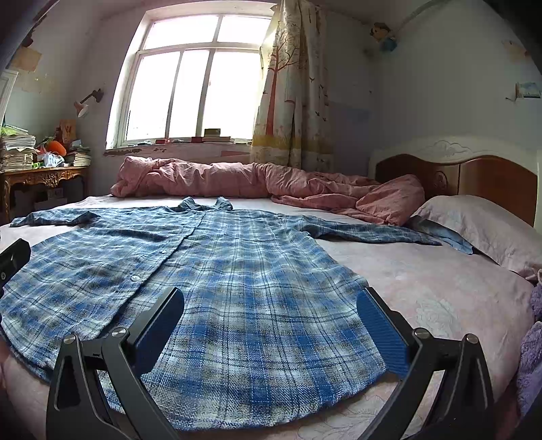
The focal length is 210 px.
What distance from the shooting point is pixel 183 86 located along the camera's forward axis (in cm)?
136.2

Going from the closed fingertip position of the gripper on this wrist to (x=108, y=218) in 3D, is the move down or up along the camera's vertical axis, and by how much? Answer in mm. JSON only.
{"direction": "up", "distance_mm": 66}

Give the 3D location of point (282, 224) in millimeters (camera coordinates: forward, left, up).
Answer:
(599, -37, 12)

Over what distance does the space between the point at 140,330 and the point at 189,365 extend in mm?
76

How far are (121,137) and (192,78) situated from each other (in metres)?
0.808

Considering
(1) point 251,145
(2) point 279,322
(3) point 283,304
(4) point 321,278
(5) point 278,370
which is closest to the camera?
(5) point 278,370

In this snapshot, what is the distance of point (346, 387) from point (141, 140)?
1904 millimetres

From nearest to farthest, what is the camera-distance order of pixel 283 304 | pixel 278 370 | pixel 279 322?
pixel 278 370
pixel 279 322
pixel 283 304

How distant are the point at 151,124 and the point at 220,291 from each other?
1.785 m

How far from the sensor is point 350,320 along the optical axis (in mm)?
185

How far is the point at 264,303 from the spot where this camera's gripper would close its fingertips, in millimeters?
87

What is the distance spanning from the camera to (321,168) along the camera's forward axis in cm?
142.5

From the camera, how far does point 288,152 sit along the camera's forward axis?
132.0cm

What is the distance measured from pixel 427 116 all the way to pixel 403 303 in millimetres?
1362

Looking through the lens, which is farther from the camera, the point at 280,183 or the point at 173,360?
the point at 280,183

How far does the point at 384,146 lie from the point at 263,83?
104.1cm

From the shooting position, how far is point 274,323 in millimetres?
177

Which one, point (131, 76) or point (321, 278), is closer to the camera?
point (321, 278)

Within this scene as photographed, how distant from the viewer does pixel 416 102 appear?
976 millimetres

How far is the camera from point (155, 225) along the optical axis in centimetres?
46.2

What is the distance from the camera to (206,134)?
1.380 meters

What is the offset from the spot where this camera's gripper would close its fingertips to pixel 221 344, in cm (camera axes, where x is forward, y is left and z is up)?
(1.4, 3.9, -5.5)

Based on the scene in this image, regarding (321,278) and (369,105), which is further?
(369,105)

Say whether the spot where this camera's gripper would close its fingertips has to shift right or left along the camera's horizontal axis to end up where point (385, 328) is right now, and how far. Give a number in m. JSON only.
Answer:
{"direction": "right", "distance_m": 0.050}

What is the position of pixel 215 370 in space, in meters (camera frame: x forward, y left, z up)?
(0.116, 0.037, -0.097)

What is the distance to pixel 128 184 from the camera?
94.1 cm

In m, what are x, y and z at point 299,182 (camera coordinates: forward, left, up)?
(1.038, -0.156, 0.235)
